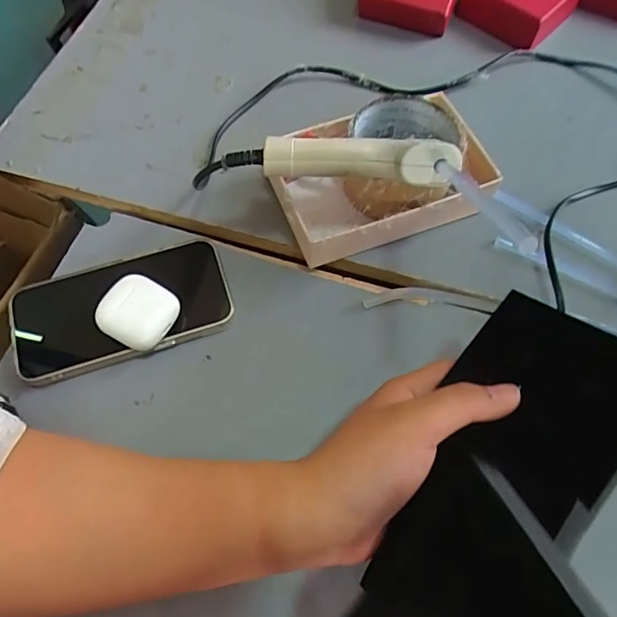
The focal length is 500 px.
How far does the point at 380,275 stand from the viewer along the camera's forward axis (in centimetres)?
37.9

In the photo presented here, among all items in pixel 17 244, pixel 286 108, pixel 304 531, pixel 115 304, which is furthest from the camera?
pixel 17 244

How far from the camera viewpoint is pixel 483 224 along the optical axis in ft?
1.234

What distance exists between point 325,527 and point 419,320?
18.4 cm

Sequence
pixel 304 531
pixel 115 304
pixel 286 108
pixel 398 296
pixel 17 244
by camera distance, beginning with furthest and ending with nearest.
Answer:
1. pixel 17 244
2. pixel 286 108
3. pixel 398 296
4. pixel 115 304
5. pixel 304 531

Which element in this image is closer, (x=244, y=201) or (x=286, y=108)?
(x=244, y=201)

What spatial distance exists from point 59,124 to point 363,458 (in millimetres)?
389

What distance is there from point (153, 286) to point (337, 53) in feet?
1.243

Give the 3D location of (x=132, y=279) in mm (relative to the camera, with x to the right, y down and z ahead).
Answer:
(-119, -20, 336)

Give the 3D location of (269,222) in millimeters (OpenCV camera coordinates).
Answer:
(-31, -68, 391)

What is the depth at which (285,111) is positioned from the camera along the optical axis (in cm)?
52.5

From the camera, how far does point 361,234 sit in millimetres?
348

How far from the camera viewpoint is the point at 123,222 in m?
0.399

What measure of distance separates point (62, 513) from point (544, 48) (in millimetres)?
594

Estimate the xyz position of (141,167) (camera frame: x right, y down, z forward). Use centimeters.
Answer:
(-14.1, -11.9, 42.0)

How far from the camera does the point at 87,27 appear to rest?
48.4 centimetres

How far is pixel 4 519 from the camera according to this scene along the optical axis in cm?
23.1

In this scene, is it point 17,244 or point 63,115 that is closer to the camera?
point 63,115

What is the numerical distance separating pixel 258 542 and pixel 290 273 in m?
0.199

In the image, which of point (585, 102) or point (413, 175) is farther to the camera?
point (585, 102)

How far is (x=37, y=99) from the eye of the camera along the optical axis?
1.445 feet

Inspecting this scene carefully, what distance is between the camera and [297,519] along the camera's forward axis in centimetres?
22.9

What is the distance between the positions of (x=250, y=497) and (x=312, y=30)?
48.4 centimetres
